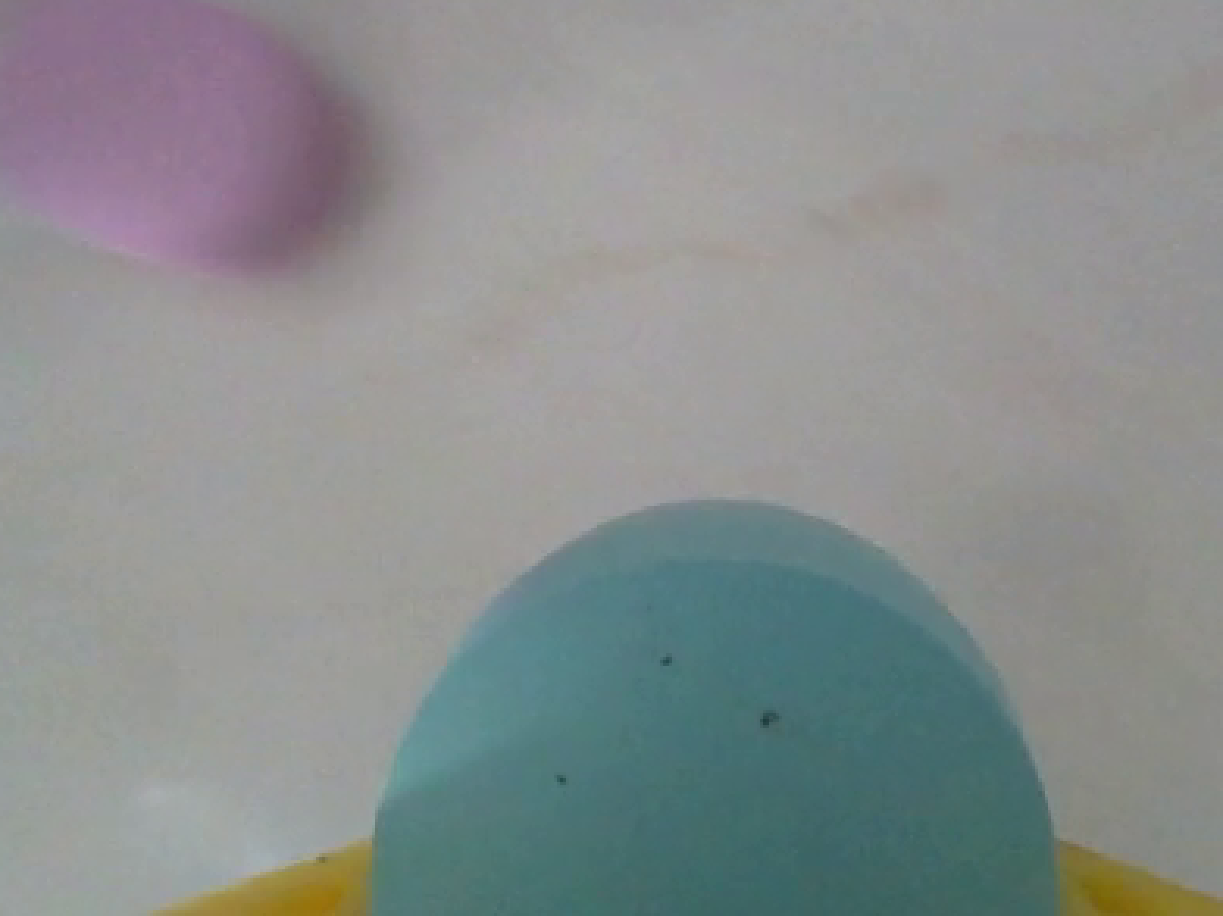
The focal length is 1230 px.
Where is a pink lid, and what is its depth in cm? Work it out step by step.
Pixel: (145, 114)
Edges: (111, 247), (216, 6)
Span in pixels = sqrt((216 - 111)^2 + (247 - 6)^2) = 263 px
True span: about 3.8 cm
Depth = focal length * true span / span in pixels = 1230 * 3.8 / 263 = 17.8 cm
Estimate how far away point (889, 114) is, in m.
0.174
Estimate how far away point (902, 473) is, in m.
0.170
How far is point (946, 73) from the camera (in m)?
0.172
